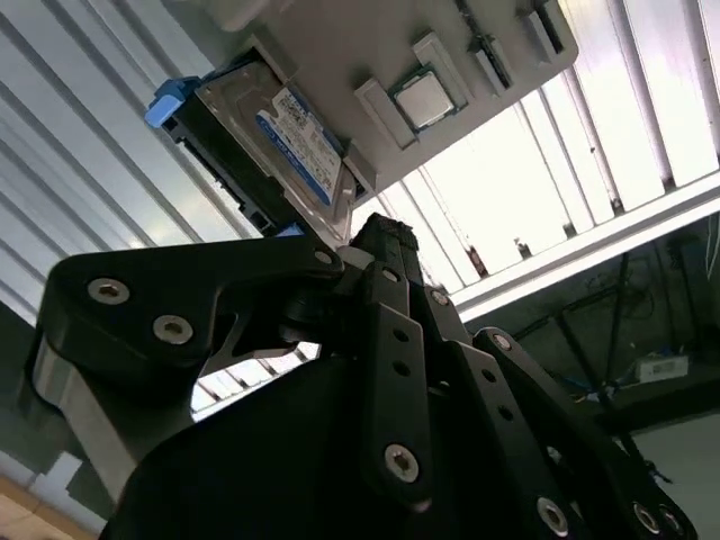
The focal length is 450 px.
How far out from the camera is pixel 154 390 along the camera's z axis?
7.1 cm

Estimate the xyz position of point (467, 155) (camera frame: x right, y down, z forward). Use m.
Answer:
(0.084, -0.086, 0.343)

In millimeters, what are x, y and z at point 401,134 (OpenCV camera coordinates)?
(31, -95, 321)

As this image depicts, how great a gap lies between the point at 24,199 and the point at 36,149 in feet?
0.173

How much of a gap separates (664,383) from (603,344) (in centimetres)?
33.5

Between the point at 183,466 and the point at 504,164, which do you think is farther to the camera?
the point at 504,164

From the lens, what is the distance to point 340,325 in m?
0.113

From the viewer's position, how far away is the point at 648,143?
334mm

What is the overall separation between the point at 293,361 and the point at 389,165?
234mm

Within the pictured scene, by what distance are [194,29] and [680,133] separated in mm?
358

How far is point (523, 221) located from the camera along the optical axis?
0.371 metres

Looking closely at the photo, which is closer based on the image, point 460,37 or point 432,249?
point 460,37

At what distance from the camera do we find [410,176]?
0.353 metres

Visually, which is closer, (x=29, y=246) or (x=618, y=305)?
(x=29, y=246)

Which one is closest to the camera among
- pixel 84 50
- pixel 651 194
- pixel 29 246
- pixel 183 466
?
pixel 183 466

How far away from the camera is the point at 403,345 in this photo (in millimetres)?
93

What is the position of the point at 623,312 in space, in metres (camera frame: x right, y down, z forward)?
(0.840, 0.144, 1.398)

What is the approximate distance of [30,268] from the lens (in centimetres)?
41.5

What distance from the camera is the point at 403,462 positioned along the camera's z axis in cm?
6.8

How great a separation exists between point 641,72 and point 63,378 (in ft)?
1.234

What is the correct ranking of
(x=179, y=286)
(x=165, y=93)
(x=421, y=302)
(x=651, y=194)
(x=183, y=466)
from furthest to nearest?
(x=651, y=194), (x=165, y=93), (x=421, y=302), (x=179, y=286), (x=183, y=466)

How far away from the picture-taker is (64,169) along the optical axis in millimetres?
362

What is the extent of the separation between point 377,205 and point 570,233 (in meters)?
0.167
